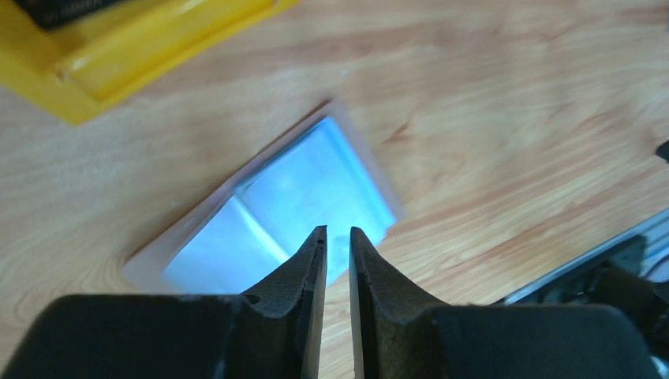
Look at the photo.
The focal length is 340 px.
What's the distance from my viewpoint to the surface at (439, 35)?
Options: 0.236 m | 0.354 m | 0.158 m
0.236 m
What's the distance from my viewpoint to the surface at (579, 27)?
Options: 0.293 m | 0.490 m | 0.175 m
0.293 m
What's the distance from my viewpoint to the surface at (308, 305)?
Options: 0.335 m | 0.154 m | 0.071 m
0.071 m
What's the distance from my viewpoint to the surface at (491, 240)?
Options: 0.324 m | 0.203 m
0.324 m
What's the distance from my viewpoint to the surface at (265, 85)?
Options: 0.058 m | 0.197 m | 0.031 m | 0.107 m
0.197 m
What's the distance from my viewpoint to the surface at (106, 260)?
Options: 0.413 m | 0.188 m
0.188 m
